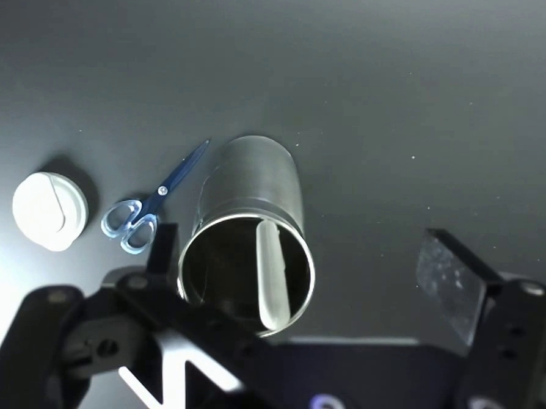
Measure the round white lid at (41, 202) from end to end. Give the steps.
Physical size ~ 8.6 cm
Edge pixels: (21, 184), (78, 235)
Size in pixels = sqrt((78 - 21)**2 + (235 - 184)**2) = 76 px
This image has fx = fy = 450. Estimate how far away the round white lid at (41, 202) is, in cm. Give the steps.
Distance from the camera = focal length * physical size / size in pixels = 450 * 8.6 / 76 = 50.9 cm
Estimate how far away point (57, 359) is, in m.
0.088
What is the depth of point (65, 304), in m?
0.104
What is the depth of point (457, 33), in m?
0.433
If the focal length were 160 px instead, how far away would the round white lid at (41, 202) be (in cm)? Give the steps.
Distance from the camera = focal length * physical size / size in pixels = 160 * 8.6 / 76 = 18.1 cm
